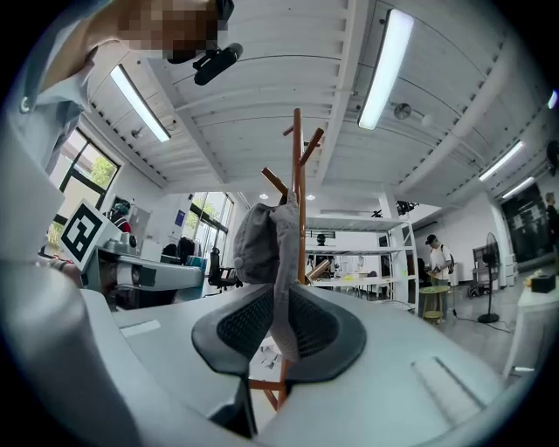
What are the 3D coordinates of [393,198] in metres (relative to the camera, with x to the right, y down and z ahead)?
(2.354, -0.497, 2.235)

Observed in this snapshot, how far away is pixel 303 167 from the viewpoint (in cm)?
31.3

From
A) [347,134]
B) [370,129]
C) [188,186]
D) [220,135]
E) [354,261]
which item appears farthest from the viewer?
[354,261]

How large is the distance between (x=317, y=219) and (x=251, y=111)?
1.704m

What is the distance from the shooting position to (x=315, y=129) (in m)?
1.584

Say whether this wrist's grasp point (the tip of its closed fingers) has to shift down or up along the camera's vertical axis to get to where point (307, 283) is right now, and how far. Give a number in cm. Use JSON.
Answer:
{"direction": "down", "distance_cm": 6.6}

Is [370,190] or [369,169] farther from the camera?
[370,190]

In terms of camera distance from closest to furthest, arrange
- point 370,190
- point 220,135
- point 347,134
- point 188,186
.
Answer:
point 347,134, point 220,135, point 370,190, point 188,186

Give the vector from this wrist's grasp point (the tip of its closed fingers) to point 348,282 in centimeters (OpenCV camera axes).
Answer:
(91.6, 74.6, 144.5)

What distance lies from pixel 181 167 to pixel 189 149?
2.383 feet

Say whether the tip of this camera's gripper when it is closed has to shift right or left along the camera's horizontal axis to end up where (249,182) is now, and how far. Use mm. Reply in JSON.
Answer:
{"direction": "left", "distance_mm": 655}

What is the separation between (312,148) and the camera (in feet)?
0.973

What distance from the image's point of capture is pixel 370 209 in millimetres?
4156

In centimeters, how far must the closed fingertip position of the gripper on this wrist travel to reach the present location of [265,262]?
4.1

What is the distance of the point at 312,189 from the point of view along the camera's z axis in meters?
2.664

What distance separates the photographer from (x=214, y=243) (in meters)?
4.227

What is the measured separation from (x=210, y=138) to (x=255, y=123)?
0.831 m

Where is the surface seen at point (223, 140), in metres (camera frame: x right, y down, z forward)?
(-0.936, -1.332, 1.858)

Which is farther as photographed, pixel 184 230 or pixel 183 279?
pixel 184 230

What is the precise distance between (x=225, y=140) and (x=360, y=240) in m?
4.597

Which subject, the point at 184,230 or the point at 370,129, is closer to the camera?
the point at 370,129

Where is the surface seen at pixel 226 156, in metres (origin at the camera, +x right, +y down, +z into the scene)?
(-0.997, -1.220, 2.201)

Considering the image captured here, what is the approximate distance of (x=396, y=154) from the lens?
165.7cm

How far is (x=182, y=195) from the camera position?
3.555 metres

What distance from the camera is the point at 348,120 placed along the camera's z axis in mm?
1350

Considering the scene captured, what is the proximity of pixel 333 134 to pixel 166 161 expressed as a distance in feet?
10.897

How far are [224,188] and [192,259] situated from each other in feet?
7.357
